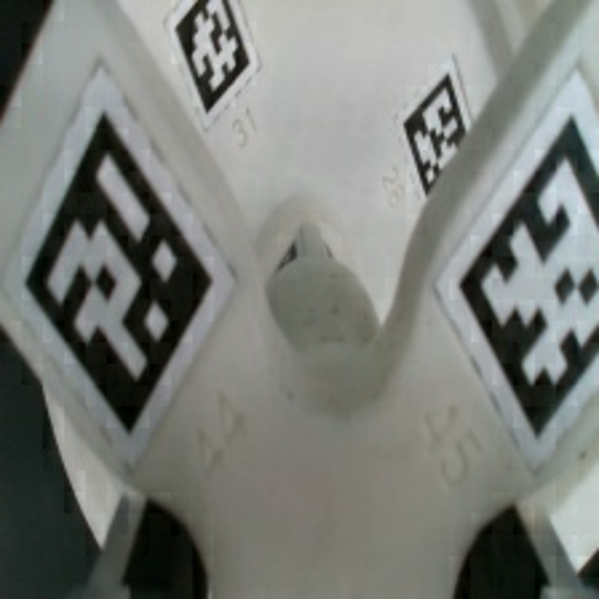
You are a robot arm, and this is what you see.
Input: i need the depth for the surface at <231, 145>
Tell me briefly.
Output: Approximately 168 millimetres.
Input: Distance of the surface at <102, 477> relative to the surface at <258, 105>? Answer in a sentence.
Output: My estimate is 108 millimetres.
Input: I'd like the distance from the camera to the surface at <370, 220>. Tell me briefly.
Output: Approximately 174 millimetres.
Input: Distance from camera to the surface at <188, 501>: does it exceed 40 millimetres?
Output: Yep
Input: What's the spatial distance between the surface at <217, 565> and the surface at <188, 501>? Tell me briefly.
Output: Straight line: 7 millimetres.
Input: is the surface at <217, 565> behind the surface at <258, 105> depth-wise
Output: Nope
